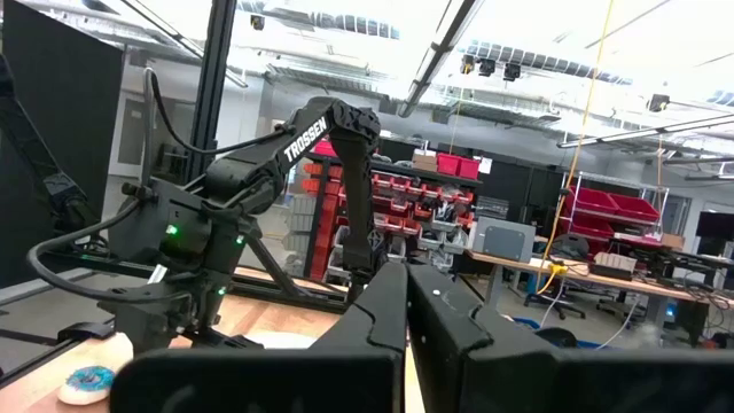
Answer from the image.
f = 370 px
end effector aim correction toward the blue iced sprinkled donut ... 30.8 cm left, 25.2 cm down
jaw tips to the blue iced sprinkled donut forward along the gripper's pointing direction ... 20.5 cm
